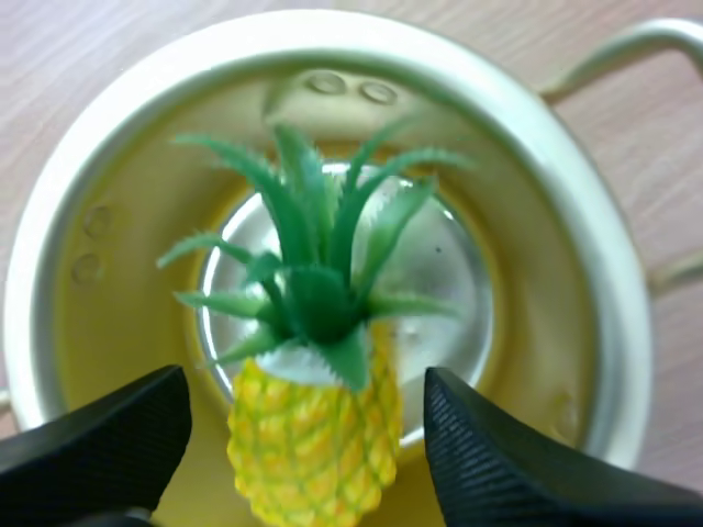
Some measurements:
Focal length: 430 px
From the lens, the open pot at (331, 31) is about 99 mm away.
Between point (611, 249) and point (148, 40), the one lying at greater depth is point (148, 40).
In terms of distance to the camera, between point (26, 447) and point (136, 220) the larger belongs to point (136, 220).
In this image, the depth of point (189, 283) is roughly 179 mm.
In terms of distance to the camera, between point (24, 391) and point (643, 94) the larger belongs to point (643, 94).
